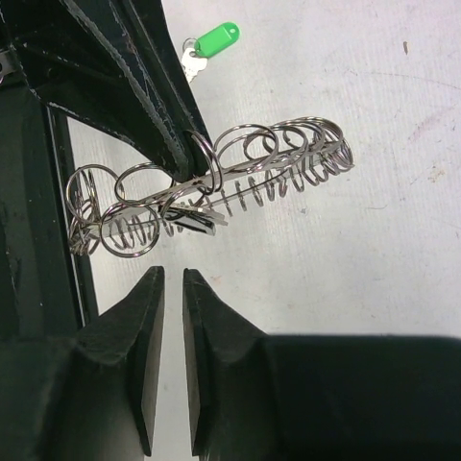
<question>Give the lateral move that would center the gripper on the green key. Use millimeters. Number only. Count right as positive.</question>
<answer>47</answer>
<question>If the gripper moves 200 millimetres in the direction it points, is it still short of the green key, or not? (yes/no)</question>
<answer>Yes</answer>
